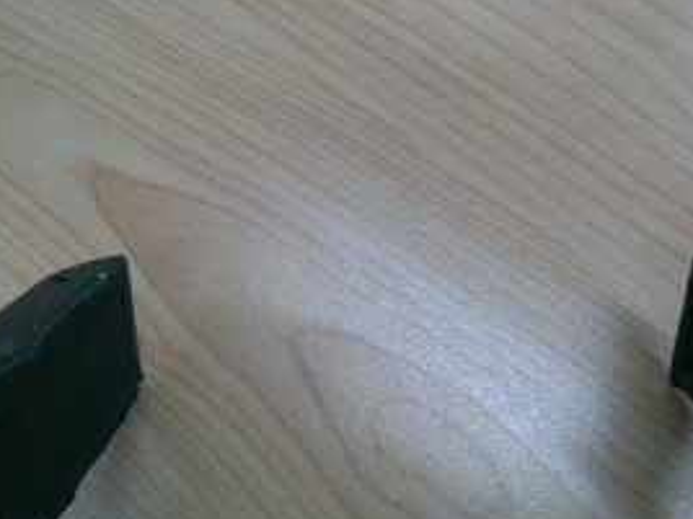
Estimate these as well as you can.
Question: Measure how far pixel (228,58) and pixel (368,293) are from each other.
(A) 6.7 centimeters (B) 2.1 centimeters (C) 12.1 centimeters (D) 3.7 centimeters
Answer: (A) 6.7 centimeters

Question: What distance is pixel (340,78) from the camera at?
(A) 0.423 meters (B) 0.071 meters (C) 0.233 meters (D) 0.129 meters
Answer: (D) 0.129 meters

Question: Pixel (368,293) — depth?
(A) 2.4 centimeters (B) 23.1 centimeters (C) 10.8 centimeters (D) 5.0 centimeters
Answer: (C) 10.8 centimeters

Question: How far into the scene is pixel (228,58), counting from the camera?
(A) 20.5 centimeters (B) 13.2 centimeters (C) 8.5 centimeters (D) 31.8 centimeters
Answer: (B) 13.2 centimeters

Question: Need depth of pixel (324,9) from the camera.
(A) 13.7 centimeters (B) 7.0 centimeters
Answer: (A) 13.7 centimeters

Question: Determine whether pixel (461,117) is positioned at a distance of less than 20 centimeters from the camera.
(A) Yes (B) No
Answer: (A) Yes

